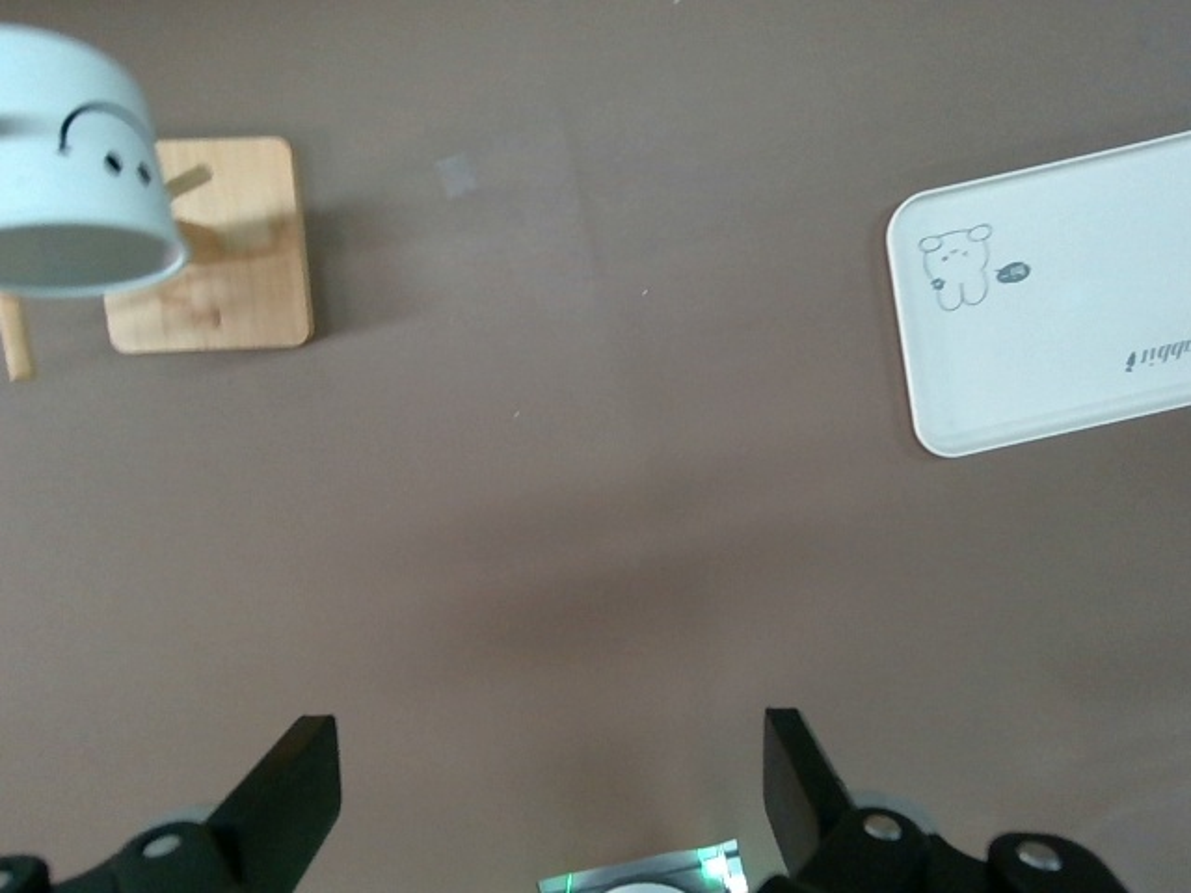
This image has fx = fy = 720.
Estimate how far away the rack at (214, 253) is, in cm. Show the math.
Physical span: about 16.1 cm
Edge pixels: (202, 140), (210, 350)
Apparent span = sqrt((210 - 202)^2 + (350 - 140)^2) = 210 px
Depth = focal length * physical span / apparent span = 720 * 16.1 / 210 = 55.2 cm
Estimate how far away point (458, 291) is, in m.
0.582
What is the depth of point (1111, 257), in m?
0.585
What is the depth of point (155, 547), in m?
0.615
